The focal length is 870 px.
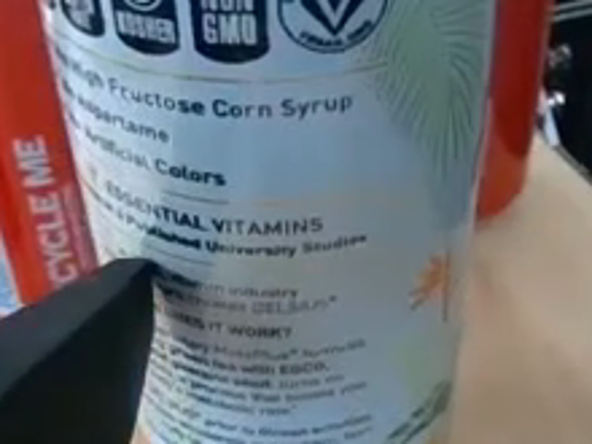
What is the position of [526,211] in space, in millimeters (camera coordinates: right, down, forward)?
(69, -3, 260)

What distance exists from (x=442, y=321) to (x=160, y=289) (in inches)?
1.62

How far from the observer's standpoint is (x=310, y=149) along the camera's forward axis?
3.85 inches

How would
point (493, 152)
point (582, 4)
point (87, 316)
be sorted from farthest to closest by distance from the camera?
1. point (582, 4)
2. point (493, 152)
3. point (87, 316)

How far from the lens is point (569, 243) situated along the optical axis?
0.248m

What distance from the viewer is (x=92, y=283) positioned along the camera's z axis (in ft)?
0.327

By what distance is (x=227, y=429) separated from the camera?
12.9cm

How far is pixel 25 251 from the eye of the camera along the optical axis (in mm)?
210

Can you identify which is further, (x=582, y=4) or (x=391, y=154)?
(x=582, y=4)

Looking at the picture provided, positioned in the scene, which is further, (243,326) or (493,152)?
(493,152)

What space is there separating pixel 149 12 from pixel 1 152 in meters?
0.113

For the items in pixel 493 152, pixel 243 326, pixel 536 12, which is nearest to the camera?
pixel 243 326

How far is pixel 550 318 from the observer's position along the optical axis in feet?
0.744

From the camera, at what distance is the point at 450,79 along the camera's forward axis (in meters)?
0.100

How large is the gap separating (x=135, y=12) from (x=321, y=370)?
0.181 feet

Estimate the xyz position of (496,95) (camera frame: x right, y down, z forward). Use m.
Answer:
(0.053, -0.033, 0.223)

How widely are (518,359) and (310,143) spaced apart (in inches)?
5.43

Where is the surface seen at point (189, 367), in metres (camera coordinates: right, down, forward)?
(-0.014, 0.020, 0.124)

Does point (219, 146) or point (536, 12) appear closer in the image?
point (219, 146)

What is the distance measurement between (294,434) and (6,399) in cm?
6.1

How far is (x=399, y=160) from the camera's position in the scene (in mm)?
102

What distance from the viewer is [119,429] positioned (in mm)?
99

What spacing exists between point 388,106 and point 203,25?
0.023 metres
